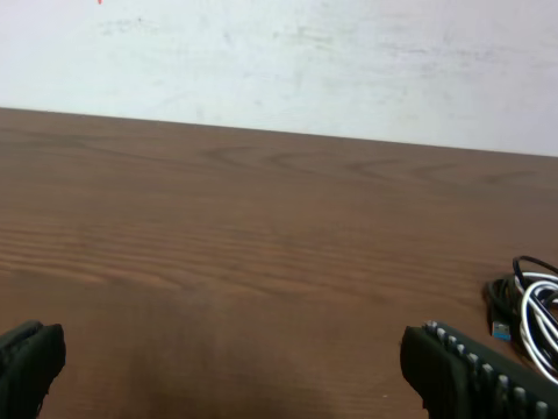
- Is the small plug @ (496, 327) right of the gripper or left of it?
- right
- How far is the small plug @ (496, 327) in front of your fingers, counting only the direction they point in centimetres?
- 15.9 cm
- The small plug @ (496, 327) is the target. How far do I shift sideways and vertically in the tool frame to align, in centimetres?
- 21.0 cm right and 14.5 cm down
